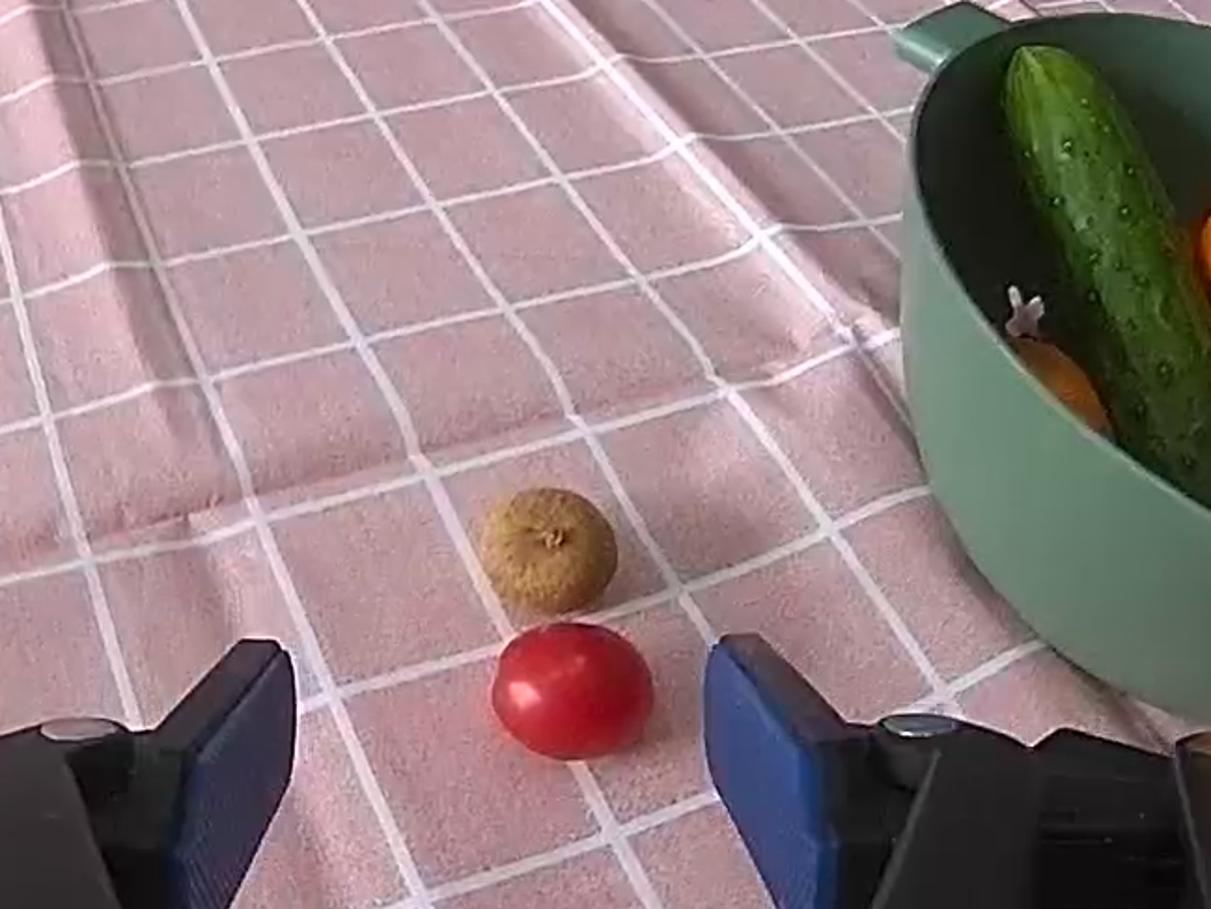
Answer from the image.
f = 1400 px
Question: What width must the gripper clear to close on the small red fruit seen at [577, 687], in mm? Just the number.
Answer: 30

Question: How far from the camera would you say the cucumber is, in mm? Just the number.
Answer: 284

Question: How much distance separates the camera from the brown fruit seen at [545, 544], in mm? Just the number.
Answer: 272

Question: What's the z-distance of the green bowl from the camera, in mm? Just the number.
Answer: 230

